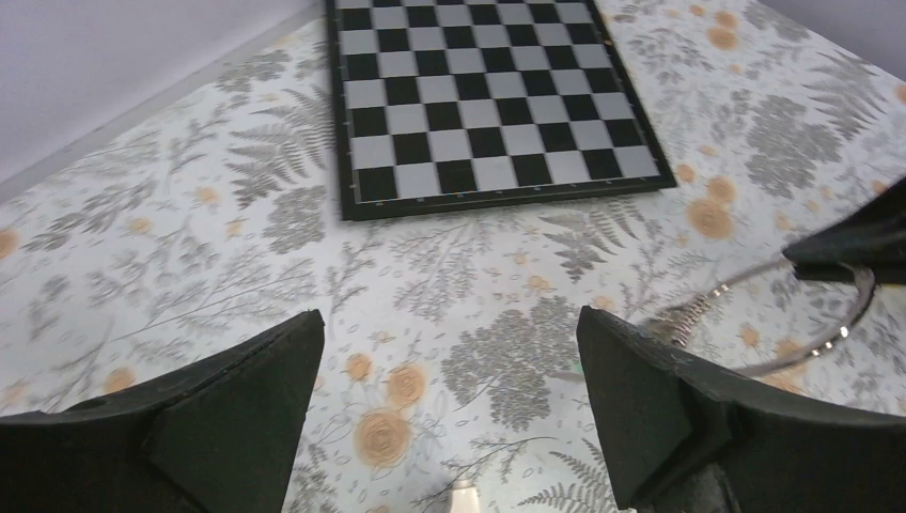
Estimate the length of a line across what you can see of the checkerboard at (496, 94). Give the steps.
Real size ≈ 31.0 cm
Endpoints: (335, 111), (630, 81)
Size in the image = sqrt((630 - 335)^2 + (111 - 81)^2) = 297 px
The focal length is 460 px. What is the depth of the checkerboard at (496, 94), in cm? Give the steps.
Depth = focal length * real size / size in the image = 460 * 31.0 / 297 = 48.0 cm
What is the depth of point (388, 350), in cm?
36.3
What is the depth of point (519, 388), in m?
0.360
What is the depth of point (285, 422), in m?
0.118
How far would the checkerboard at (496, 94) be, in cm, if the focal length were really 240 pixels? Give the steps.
Depth = focal length * real size / size in the image = 240 * 31.0 / 297 = 25.1 cm
